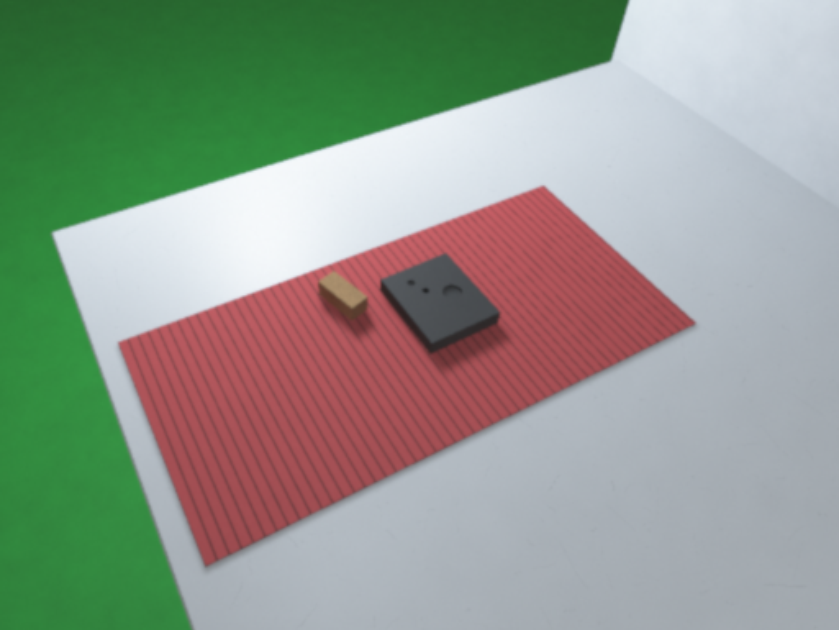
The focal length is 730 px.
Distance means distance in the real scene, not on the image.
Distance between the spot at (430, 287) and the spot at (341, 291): 9.9cm
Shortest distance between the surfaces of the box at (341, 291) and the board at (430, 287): 2.7cm
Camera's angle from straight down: 41 degrees
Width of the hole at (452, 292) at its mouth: 2.2cm
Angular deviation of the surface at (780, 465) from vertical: 90 degrees
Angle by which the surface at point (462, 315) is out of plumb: 90 degrees
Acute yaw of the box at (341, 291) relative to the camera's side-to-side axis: 42 degrees
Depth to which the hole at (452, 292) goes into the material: 0.4cm
